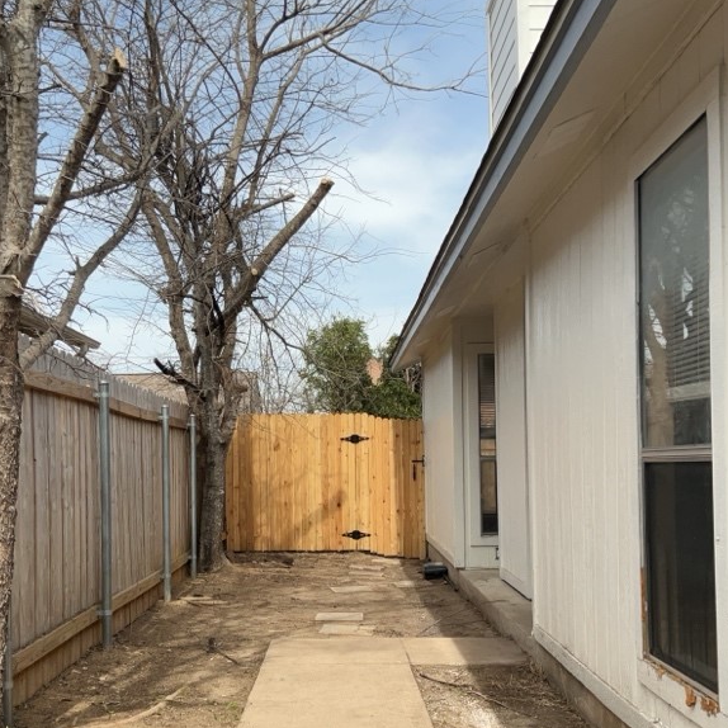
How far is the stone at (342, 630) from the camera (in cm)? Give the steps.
Edge pixels: (319, 629), (374, 630)
True span ≈ 38.2 cm
Span in pixels = √((374 − 319)² + (630 − 629)²) = 55 px
Focal length ≈ 1010 px
Depth = focal length × true span / span in pixels = 1010 × 38.2 / 55 = 701.5 cm
